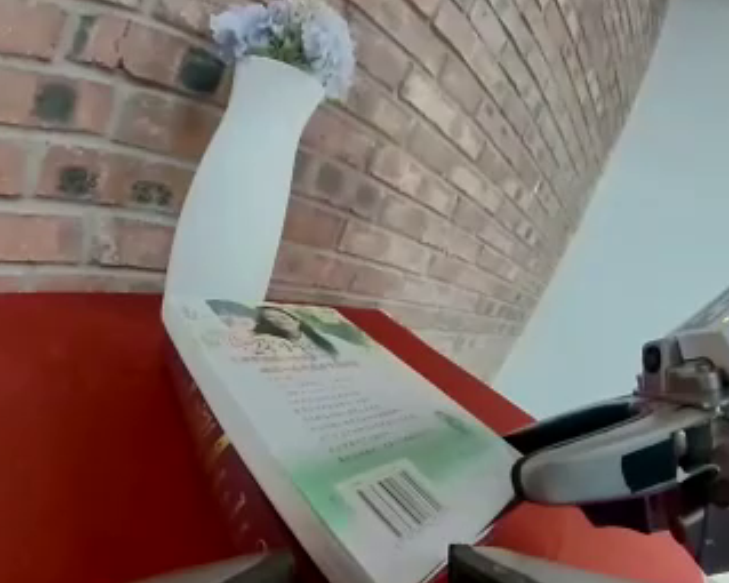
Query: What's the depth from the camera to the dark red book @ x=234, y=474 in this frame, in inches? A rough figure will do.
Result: 5 inches.
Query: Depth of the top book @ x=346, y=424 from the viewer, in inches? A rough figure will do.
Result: 6 inches.
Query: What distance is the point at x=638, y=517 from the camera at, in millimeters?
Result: 151 millimeters.
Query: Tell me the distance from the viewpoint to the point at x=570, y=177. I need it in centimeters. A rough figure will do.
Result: 99 centimeters.
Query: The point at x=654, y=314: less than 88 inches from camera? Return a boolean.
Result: True
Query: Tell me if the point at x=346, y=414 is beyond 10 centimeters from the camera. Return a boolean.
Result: True
